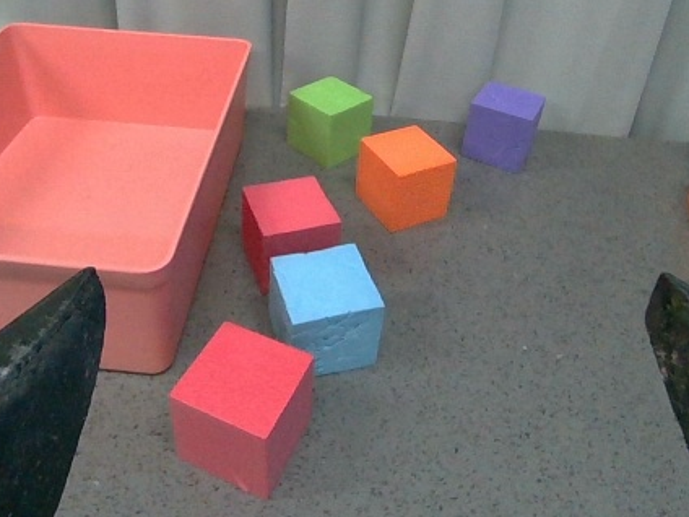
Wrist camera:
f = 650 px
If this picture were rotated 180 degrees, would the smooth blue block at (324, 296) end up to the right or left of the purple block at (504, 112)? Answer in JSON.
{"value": "right"}
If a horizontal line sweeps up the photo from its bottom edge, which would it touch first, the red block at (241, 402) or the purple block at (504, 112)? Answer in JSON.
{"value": "the red block"}
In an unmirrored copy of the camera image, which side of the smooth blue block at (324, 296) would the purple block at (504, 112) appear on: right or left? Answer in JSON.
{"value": "right"}
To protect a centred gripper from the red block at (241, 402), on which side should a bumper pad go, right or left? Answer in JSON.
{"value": "left"}
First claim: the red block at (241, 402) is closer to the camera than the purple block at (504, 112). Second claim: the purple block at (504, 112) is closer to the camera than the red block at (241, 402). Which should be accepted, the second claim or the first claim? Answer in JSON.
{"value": "the first claim"}
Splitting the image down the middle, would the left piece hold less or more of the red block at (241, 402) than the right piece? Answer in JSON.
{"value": "more"}
